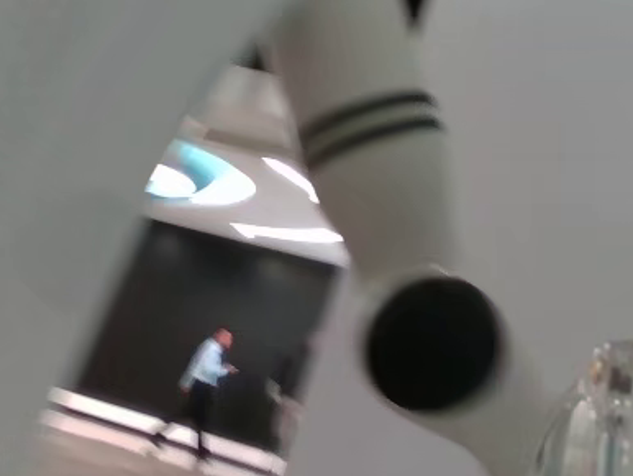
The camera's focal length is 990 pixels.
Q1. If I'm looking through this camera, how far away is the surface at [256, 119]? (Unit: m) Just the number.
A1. 3.47

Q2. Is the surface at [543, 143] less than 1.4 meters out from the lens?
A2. Yes.

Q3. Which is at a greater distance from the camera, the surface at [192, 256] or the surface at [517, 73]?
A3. surface at [192, 256]

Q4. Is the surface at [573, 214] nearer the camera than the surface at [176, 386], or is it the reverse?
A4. surface at [573, 214]

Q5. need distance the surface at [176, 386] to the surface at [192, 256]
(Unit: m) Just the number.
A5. 0.63

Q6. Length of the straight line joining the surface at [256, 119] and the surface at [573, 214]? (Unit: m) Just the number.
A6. 2.76

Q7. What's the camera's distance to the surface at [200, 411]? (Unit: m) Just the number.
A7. 4.58

